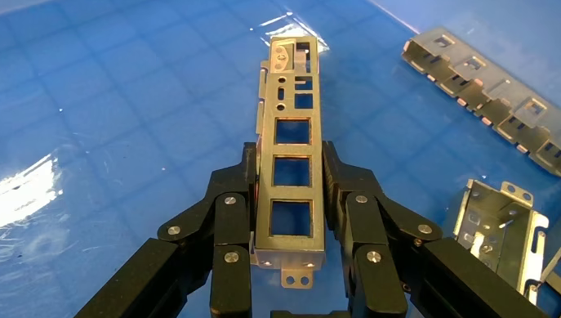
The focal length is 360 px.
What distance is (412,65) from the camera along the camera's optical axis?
223 millimetres

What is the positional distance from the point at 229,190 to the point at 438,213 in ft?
0.35

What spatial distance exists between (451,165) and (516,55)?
8.2cm

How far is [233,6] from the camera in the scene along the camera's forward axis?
241mm

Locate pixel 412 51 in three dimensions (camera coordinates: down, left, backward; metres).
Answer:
(-0.067, -0.081, -0.220)

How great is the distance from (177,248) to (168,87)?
4.79 inches

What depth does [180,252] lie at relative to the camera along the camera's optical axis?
0.10m

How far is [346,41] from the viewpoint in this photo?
0.23 m

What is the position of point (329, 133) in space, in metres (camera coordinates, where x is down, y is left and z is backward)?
(-0.014, -0.026, -0.191)

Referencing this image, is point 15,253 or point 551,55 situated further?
point 551,55

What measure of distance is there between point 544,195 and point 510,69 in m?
0.08

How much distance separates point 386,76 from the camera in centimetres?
22.0

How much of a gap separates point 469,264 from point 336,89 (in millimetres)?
135

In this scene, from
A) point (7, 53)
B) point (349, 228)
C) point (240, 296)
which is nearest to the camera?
point (240, 296)

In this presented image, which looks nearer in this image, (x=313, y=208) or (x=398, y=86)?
(x=313, y=208)

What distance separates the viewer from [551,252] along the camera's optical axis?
158mm

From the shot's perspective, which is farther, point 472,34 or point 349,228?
point 472,34

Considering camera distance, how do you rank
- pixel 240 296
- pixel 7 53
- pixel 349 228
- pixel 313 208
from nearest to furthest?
pixel 240 296
pixel 349 228
pixel 313 208
pixel 7 53

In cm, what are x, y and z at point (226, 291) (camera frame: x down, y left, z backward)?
(3.1, 1.3, -8.3)

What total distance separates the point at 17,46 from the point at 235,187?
0.17m

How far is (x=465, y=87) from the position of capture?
0.21 meters

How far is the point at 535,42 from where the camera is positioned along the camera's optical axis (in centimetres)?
20.0

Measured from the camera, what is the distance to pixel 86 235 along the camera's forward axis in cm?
14.7
